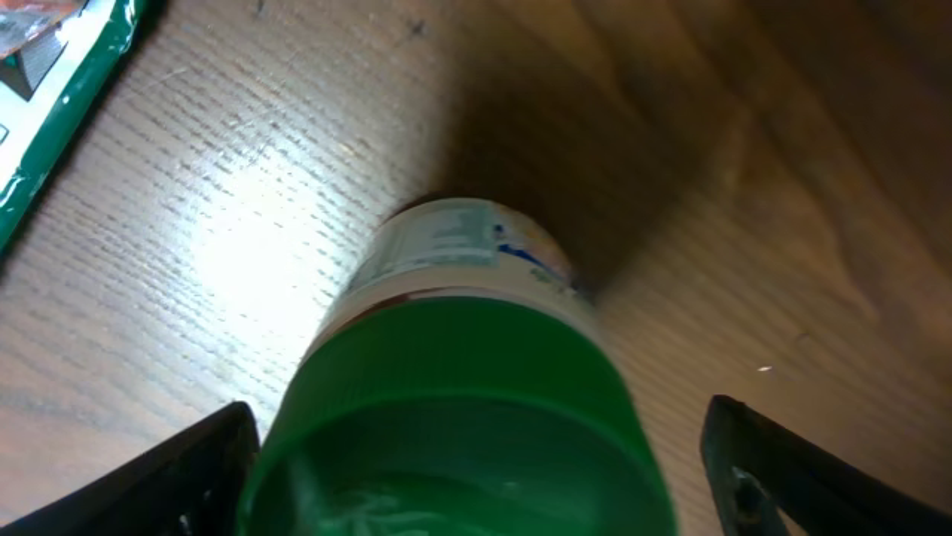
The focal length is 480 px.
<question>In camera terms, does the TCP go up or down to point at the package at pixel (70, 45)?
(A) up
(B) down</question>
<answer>A</answer>
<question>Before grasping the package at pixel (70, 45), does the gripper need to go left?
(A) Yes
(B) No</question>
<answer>A</answer>
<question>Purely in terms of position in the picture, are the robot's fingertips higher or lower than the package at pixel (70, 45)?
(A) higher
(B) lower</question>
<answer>B</answer>
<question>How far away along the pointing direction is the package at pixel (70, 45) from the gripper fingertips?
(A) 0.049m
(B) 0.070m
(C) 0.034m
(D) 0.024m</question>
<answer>A</answer>
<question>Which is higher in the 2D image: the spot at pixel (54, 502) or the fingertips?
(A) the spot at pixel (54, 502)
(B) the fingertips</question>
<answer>B</answer>
